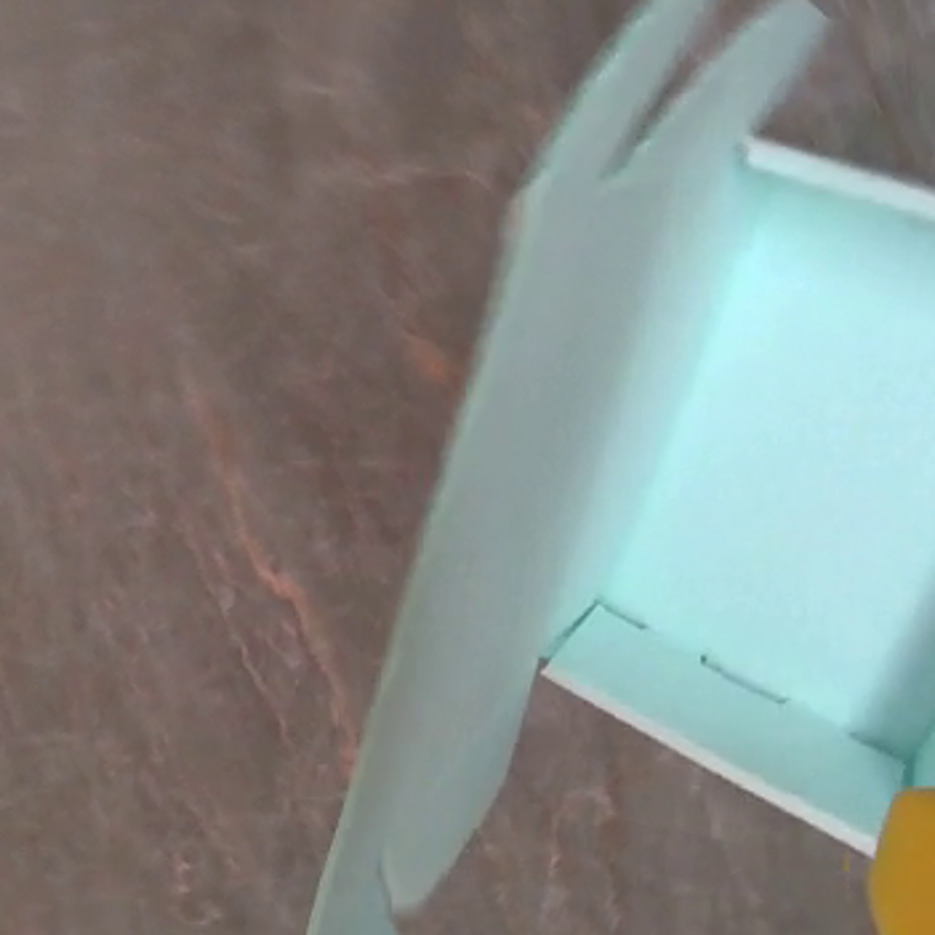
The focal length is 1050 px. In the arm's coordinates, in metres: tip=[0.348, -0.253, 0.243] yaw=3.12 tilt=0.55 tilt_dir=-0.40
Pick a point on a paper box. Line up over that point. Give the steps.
Paper box: pixel (861, 499)
Going straight down, the gripper lands at: (809, 382)
Gap right in the picture ~ 0.017 m
Gap up in the picture ~ -0.031 m
Picture right, in the arm's axes = (cos(yaw), sin(yaw)) = (cos(3.12), sin(3.12)) = (-1.000, 0.022)
Picture up, in the arm's axes = (-sin(yaw), cos(yaw)) = (-0.022, -1.000)
Move = gap right * picture right + gap up * picture up = 0.017 * (-1.000, 0.022) + (-0.031) * (-0.022, -1.000) = (-0.016, 0.031) m
Target = tip + move = (0.348, -0.253) + (-0.016, 0.031) = (0.332, -0.222) m
Length of the move = sqrt((-0.016)**2 + 0.031**2) = 0.035 m
Lined up already (within 0.02 m)? 0.035 >= 0.02, so no
